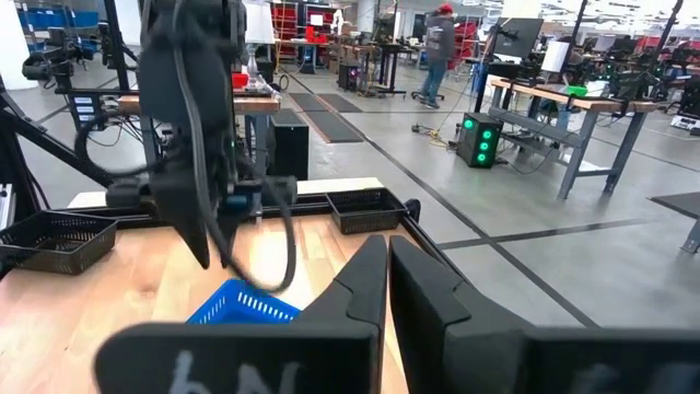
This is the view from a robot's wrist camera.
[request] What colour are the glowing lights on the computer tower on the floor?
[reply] green
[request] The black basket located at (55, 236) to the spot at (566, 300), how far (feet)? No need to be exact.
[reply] 7 feet.
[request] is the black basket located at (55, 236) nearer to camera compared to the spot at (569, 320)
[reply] Yes.
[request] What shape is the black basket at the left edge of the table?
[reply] It's a shallow, roughly rectangular open-topped tray.
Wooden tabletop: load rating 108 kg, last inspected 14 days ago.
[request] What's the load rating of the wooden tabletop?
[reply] 108 kg
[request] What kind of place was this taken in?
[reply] a large indoor robotics lab or workshop
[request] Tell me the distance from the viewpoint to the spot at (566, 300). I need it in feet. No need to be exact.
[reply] 6 feet.
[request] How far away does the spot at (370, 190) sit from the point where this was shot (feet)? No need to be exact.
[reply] 3 feet.
